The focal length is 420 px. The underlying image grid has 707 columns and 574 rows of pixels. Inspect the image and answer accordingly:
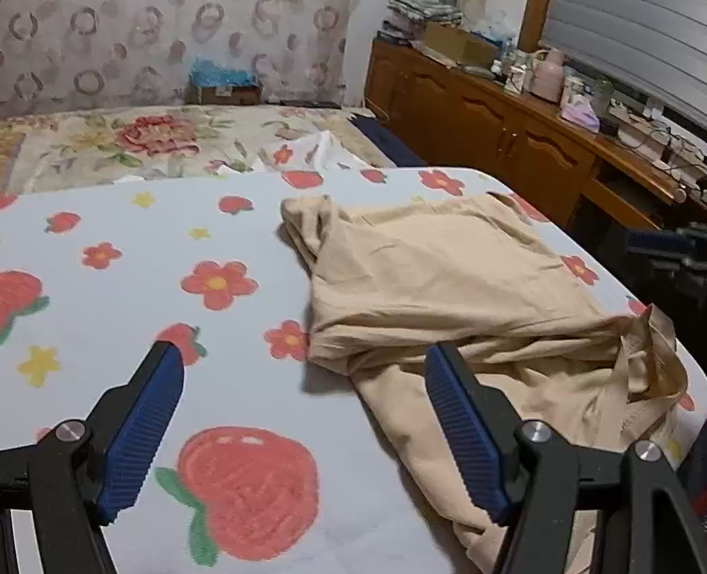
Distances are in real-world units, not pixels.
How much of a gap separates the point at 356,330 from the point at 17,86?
2094mm

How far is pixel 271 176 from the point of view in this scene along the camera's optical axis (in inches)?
16.90

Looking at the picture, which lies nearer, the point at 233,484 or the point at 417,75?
the point at 233,484

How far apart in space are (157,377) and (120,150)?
3.640 feet

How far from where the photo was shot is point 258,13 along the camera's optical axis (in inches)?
65.79

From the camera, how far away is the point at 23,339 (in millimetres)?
201

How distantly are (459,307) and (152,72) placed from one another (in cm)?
197.8

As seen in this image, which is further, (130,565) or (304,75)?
(304,75)

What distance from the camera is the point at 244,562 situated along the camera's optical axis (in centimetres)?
15.2

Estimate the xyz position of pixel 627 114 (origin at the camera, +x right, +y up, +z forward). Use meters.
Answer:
(1.134, 0.648, 1.301)

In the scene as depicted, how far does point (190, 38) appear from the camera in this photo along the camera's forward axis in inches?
63.27

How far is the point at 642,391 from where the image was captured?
0.869ft

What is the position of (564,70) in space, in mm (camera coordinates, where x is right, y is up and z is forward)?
(994, 934, 1521)

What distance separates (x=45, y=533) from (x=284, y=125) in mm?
1393

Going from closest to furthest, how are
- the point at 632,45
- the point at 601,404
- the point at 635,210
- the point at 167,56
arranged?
the point at 601,404 → the point at 635,210 → the point at 632,45 → the point at 167,56

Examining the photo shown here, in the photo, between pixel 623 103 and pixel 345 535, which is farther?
pixel 623 103

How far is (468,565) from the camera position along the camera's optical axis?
171 millimetres

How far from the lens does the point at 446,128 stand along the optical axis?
68.67 inches

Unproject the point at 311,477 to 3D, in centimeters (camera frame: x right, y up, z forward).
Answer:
(-1.9, -9.7, 19.5)

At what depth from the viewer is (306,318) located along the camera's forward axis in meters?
0.28

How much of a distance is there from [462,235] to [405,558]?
31.0cm

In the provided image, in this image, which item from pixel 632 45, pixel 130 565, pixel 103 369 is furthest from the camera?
pixel 632 45

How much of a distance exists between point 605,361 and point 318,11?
6.932 feet
